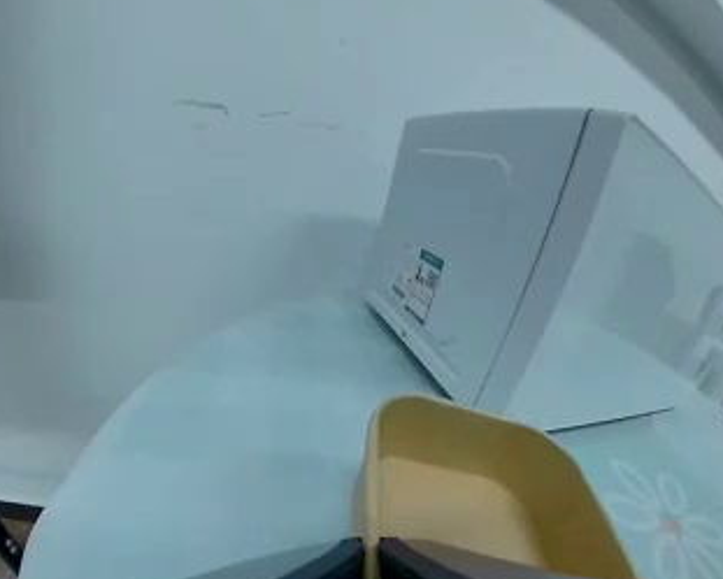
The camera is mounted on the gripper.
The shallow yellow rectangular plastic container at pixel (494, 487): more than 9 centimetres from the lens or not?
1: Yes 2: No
1
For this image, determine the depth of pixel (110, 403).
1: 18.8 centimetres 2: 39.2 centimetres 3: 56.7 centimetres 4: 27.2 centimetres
3
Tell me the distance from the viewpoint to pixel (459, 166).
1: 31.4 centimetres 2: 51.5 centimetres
1
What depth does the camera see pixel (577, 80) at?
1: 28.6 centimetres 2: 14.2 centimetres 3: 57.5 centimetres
3
